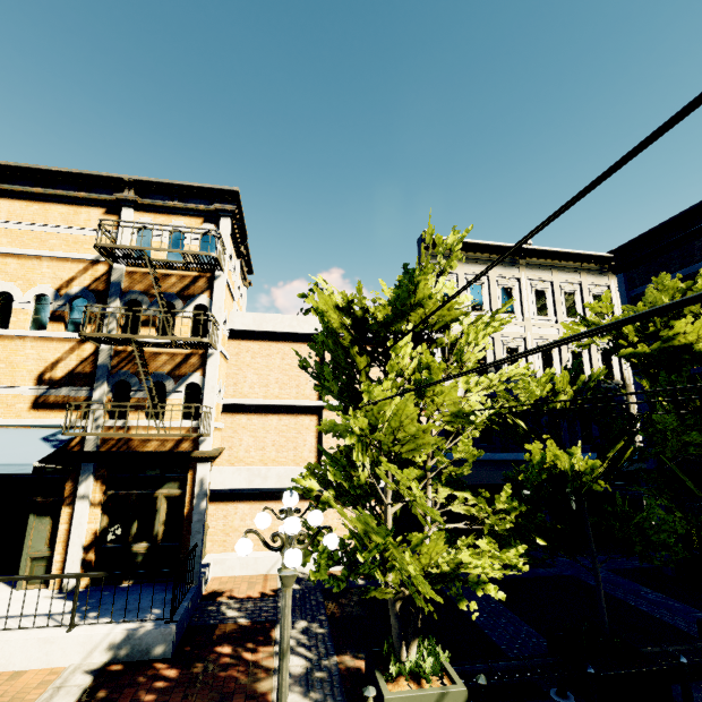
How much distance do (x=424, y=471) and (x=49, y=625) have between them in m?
8.55

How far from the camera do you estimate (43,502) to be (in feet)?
31.7

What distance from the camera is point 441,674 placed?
5.77 meters

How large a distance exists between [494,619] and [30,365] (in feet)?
46.9

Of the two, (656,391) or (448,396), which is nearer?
(656,391)

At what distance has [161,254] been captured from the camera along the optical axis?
11.6 m

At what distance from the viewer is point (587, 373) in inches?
686

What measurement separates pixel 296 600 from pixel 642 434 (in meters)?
9.54

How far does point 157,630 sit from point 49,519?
191 inches

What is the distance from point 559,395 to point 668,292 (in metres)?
3.20

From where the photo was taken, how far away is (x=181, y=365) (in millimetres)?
10938

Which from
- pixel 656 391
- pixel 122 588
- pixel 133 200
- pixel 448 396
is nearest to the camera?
pixel 656 391

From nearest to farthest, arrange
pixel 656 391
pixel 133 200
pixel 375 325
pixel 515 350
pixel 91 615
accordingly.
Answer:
pixel 656 391 < pixel 375 325 < pixel 91 615 < pixel 133 200 < pixel 515 350

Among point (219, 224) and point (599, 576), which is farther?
point (219, 224)

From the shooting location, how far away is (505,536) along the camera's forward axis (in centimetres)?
694

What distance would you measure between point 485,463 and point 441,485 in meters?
8.08

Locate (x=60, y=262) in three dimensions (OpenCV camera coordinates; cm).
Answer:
(-886, -270, 1095)

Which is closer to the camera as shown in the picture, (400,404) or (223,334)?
(400,404)

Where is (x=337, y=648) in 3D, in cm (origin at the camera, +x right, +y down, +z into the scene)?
(-29, 648, 784)

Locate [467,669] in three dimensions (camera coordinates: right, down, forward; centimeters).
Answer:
(205, 564, 640)

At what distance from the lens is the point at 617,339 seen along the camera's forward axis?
8.09 m

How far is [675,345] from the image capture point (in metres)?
7.36

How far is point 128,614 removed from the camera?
26.4 feet
